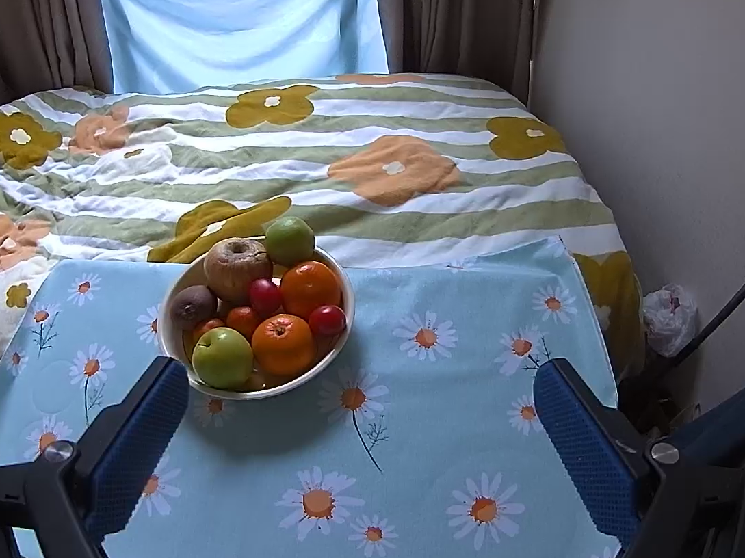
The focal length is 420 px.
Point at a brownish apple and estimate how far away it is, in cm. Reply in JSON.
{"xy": [239, 267], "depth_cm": 39.7}
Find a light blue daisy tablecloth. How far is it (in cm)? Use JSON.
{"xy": [425, 461], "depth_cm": 31.8}
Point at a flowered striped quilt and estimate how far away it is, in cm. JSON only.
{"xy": [254, 160], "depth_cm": 99.2}
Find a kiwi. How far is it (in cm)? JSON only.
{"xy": [193, 306], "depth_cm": 37.7}
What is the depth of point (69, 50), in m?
1.234
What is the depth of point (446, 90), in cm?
124.7
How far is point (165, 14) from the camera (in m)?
1.345
